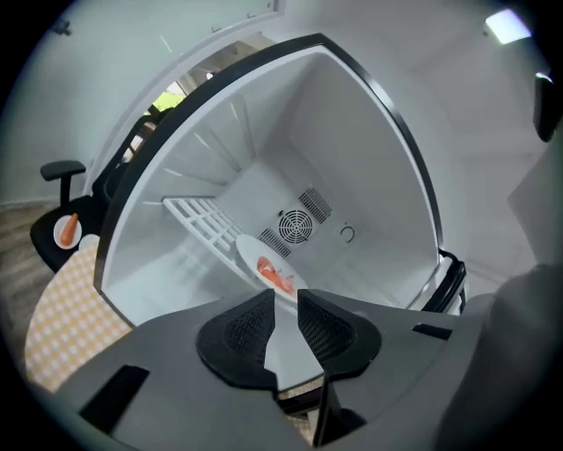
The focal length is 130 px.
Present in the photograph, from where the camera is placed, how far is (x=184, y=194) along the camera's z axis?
5.66 inches

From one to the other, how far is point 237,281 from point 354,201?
1.147 feet

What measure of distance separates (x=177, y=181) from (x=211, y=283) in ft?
0.89

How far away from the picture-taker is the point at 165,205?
11.5 cm

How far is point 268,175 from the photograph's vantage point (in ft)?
0.94

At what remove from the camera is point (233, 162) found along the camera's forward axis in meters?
0.19

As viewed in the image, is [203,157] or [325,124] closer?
[203,157]

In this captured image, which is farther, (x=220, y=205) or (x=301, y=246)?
(x=301, y=246)

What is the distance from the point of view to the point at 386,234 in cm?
25.4

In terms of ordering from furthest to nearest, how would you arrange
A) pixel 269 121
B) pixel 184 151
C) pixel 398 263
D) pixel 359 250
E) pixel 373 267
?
pixel 359 250
pixel 373 267
pixel 398 263
pixel 269 121
pixel 184 151

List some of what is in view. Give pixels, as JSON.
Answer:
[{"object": "food", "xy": [275, 276]}, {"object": "plate", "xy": [251, 255]}]

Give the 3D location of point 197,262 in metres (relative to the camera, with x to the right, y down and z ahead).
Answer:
(-0.216, 0.096, 0.293)

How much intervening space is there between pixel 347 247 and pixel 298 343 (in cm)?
27.7

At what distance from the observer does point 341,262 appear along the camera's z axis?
1.138ft

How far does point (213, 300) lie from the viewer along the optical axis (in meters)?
0.26

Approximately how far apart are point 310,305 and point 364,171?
205 mm

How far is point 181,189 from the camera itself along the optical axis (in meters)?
0.13

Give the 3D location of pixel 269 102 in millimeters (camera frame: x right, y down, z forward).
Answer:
(-16, -136, 119)
